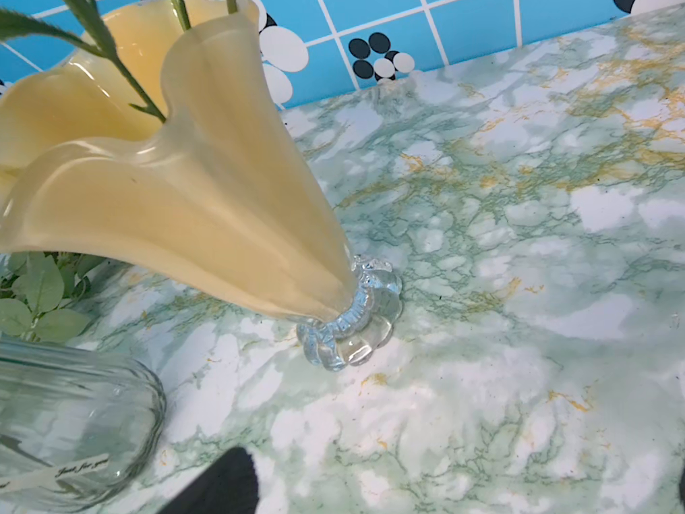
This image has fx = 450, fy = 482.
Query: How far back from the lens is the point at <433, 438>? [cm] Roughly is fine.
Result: The z-distance from the camera to the point at <433, 438> is 30 centimeters.
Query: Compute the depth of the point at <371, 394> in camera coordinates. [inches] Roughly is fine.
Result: The camera is separated from the point at <371, 394> by 13 inches.
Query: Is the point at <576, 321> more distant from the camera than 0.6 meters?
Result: no
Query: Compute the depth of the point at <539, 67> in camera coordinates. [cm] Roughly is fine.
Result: The camera sees the point at <539, 67> at a depth of 42 centimeters.
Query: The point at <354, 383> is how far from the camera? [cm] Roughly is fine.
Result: The camera is separated from the point at <354, 383> by 35 centimeters.
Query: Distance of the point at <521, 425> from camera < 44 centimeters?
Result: yes
